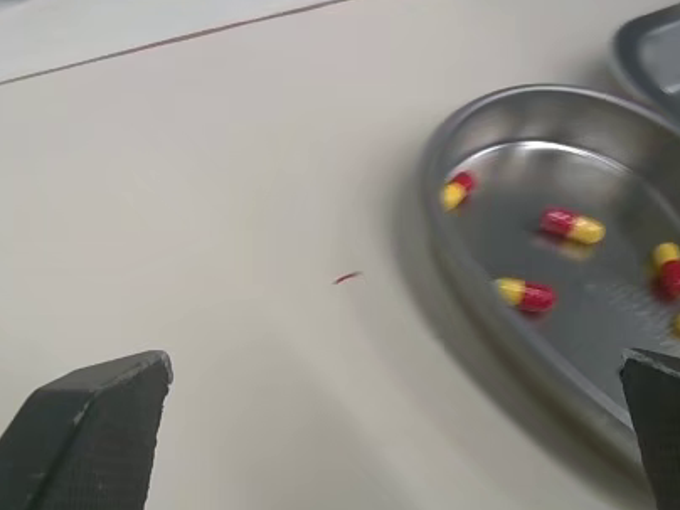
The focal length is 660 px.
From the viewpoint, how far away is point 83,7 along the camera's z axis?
284 mm

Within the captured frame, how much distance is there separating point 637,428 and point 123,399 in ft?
0.24

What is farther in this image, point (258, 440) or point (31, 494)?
point (258, 440)

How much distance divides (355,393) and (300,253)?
0.05 meters

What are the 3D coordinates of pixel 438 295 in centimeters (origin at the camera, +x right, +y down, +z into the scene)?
(2.9, 1.2, 19.5)

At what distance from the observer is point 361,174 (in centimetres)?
22.6

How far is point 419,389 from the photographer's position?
0.17m

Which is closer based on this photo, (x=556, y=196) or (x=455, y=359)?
(x=455, y=359)

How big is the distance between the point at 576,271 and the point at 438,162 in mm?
57

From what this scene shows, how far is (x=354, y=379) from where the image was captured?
171 millimetres

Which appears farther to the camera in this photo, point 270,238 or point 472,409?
point 270,238

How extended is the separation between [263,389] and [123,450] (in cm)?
8.8

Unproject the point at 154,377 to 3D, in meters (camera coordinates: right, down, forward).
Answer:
(-0.026, 0.017, 0.091)

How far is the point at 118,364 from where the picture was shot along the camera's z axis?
89 millimetres

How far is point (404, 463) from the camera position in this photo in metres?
0.16

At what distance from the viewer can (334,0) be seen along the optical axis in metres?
0.31

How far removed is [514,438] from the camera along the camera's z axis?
0.537ft

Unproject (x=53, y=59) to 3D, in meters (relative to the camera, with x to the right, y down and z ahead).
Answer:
(-0.109, -0.074, 0.256)

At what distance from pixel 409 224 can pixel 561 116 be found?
80 millimetres

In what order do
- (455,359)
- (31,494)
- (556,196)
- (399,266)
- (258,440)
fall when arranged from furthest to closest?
(556,196) > (399,266) > (455,359) > (258,440) > (31,494)

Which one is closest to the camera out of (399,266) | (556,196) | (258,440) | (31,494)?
(31,494)

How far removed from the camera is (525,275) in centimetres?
21.0

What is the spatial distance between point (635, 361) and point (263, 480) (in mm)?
90
